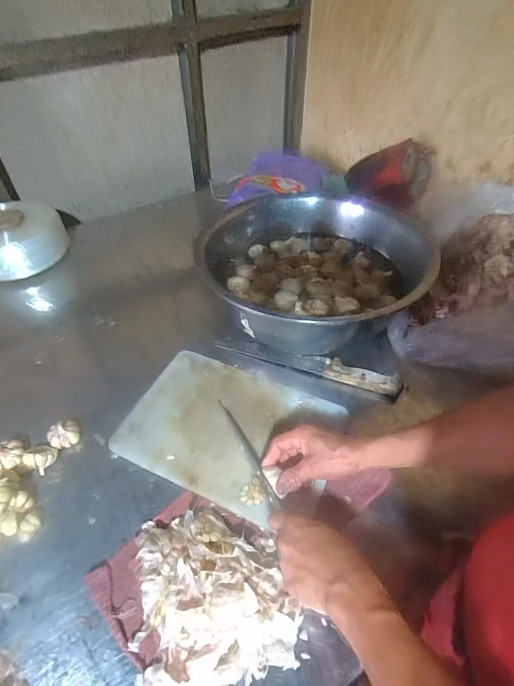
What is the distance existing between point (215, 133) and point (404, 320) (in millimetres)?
1138

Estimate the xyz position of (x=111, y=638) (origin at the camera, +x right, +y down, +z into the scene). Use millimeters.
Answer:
(-176, 357, 415)

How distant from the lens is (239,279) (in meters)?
0.780

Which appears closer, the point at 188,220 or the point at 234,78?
the point at 188,220

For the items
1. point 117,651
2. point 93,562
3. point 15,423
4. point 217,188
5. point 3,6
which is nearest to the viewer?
point 117,651

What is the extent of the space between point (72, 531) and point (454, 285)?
2.547 feet

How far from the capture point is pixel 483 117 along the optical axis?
91.4cm

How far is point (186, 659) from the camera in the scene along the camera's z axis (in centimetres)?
38.0

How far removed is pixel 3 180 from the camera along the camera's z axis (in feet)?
3.157

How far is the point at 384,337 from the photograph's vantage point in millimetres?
750

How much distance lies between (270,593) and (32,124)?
118.1cm

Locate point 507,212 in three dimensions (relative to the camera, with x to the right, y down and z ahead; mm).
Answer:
(469, -242, 720)

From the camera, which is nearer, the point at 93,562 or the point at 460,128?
the point at 93,562

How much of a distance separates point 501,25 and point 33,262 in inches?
45.85

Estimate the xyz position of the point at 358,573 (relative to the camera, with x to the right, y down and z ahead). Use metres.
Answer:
(0.100, 0.230, 0.354)

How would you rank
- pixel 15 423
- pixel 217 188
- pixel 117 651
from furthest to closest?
pixel 217 188 → pixel 15 423 → pixel 117 651

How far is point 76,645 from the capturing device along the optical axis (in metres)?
0.409

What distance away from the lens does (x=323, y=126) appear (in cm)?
125.9

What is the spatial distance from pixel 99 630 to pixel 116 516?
0.433 feet

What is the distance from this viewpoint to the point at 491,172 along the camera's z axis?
919mm

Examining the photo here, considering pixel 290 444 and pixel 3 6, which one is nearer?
pixel 290 444

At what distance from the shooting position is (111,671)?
1.289 ft

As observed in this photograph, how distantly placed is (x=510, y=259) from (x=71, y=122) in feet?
3.646
